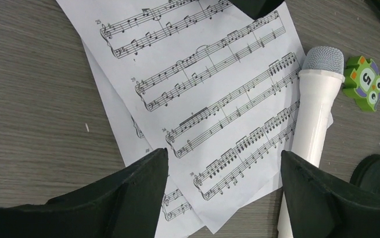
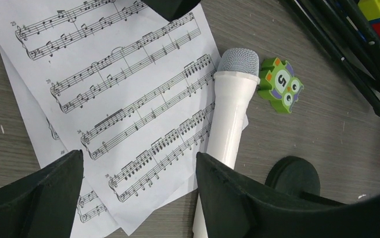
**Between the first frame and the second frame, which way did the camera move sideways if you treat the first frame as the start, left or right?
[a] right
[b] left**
a

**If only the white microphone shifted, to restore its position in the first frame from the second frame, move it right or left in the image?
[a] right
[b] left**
a

